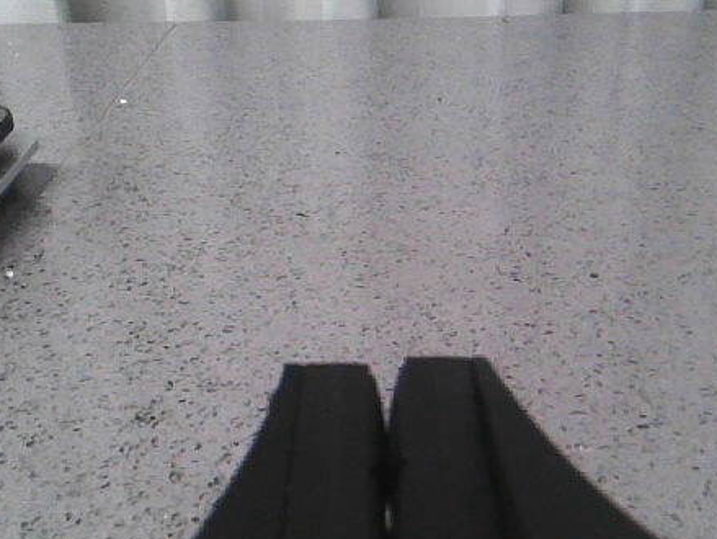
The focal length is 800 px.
The distance from the camera to point <482, 209> is thirty-six centimetres.
Point <116, 10> appears at a camera distance of sixty-eight centimetres.
Point <482, 209> and point <183, 463> sit about eighteen centimetres from each other.
The camera sees point <512, 126> at a depth of forty-four centimetres.
